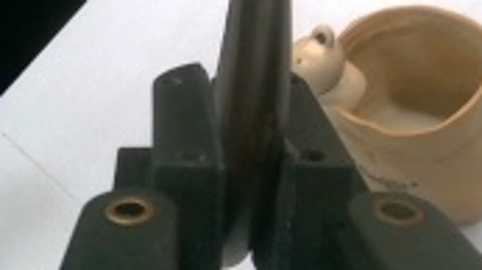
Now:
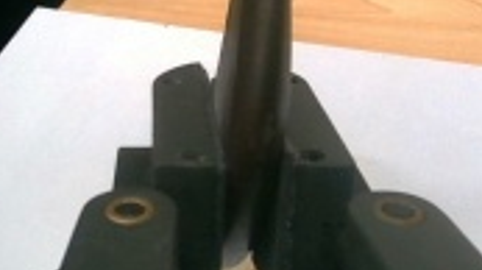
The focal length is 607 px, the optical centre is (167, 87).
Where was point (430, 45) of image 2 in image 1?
out of view
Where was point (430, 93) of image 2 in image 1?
out of view
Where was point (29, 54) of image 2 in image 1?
out of view
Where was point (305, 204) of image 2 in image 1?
on the gripper
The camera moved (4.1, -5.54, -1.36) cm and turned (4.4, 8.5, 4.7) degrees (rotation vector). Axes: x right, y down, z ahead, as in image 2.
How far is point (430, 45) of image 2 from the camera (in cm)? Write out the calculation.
Match in image 1: out of view, so can't triangulate
Depth by eye ≈ 39.9 cm
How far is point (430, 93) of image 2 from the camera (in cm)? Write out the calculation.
Match in image 1: out of view, so can't triangulate
Depth by eye ≈ 35.1 cm
